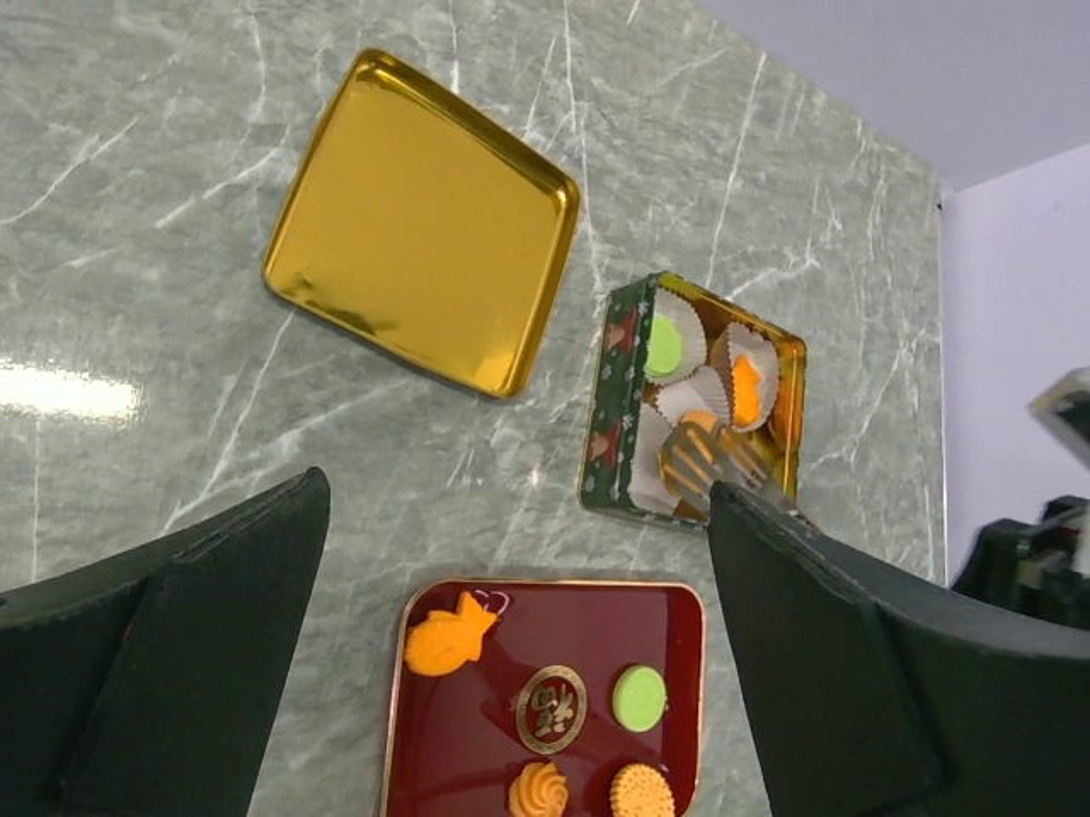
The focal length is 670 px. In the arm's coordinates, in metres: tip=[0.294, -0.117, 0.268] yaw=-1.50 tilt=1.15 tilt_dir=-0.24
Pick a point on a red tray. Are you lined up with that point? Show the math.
Red tray: pixel (464, 727)
Going straight down, the gripper lands at: (265, 511)
Offset right in the image: about 0.124 m
Offset up in the image: about -0.128 m
Image right, in the arm's axes = (cos(yaw), sin(yaw)) = (cos(-1.50), sin(-1.50)) = (0.071, -0.997)
Image up, in the arm's axes = (-sin(yaw), cos(yaw)) = (0.997, 0.071)
Move = offset right * image right + offset up * image up = 0.124 * (0.071, -0.997) + (-0.128) * (0.997, 0.071) = (-0.119, -0.133) m
New position = tip + move = (0.294, -0.117) + (-0.119, -0.133) = (0.175, -0.250) m
Distance to move = sqrt((-0.119)^2 + (-0.133)^2) = 0.178 m
Lined up (within 0.02 m)? 0.178 >= 0.02, so no
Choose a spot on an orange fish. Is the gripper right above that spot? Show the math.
Orange fish: pixel (445, 639)
Going straight down, the gripper lands at: (265, 511)
Offset right in the image: about 0.100 m
Offset up in the image: about -0.071 m
Image right, in the arm's axes = (cos(yaw), sin(yaw)) = (cos(-1.50), sin(-1.50)) = (0.071, -0.997)
Image up, in the arm's axes = (-sin(yaw), cos(yaw)) = (0.997, 0.071)
Move = offset right * image right + offset up * image up = 0.100 * (0.071, -0.997) + (-0.071) * (0.997, 0.071) = (-0.064, -0.105) m
New position = tip + move = (0.294, -0.117) + (-0.064, -0.105) = (0.230, -0.222) m
Distance to move = sqrt((-0.064)^2 + (-0.105)^2) = 0.123 m
Lined up (within 0.02 m)? 0.123 >= 0.02, so no
